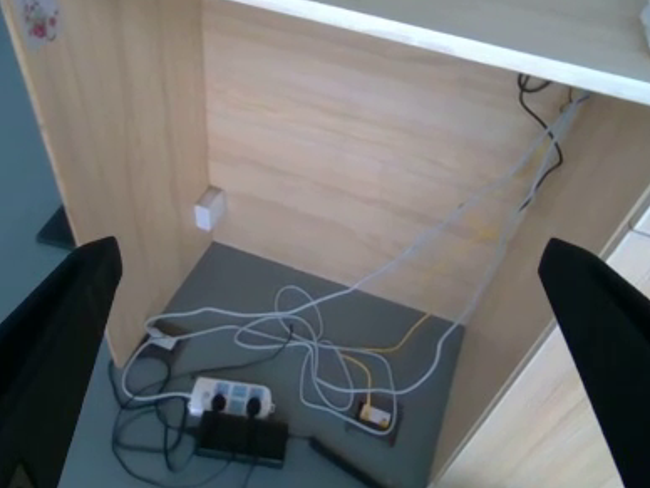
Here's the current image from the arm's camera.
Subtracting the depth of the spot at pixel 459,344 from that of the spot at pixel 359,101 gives -27 cm.
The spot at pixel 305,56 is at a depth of 106 cm.
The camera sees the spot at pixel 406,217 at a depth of 124 cm.
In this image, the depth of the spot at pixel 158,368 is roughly 125 cm.
